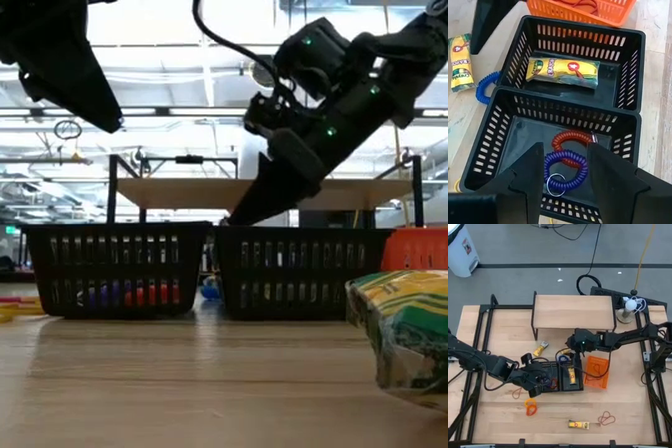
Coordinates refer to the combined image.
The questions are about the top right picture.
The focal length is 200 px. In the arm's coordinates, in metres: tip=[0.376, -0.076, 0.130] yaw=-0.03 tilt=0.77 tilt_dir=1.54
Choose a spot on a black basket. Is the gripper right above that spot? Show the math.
Black basket: at (508, 124)
Spot straight below the gripper: (554, 178)
Offset right in the picture ≈ -0.056 m
Offset up in the picture ≈ 0.063 m
Picture right, in the arm's axes = (cos(yaw), sin(yaw)) = (cos(-0.03), sin(-0.03)) = (1.000, -0.030)
Picture up, in the arm's axes = (-sin(yaw), cos(yaw)) = (0.030, 1.000)
Move = offset right × picture right + offset up × picture up = -0.056 × (1.000, -0.030) + 0.063 × (0.030, 1.000) = (-0.054, 0.065) m
Target = tip + move = (0.376, -0.076) + (-0.054, 0.065) = (0.322, -0.011) m
Distance to move = √((-0.054)² + 0.065²) = 0.085 m
Lined up (within 0.02 m)? 0.085 ≥ 0.02, so no
